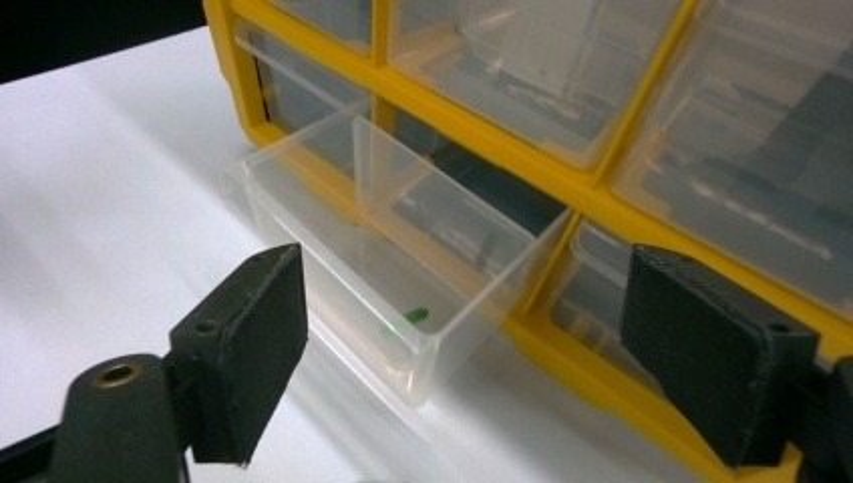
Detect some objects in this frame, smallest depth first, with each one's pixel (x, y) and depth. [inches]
- clear plastic drawer: [747, 147], 5.3 in
- yellow drawer cabinet: [717, 133], 5.4 in
- clear plastic drawer: [558, 75], 6.4 in
- clear plastic drawer: [586, 296], 8.5 in
- clear plastic drawer: [298, 91], 11.0 in
- clear plastic drawer: [409, 270], 11.3 in

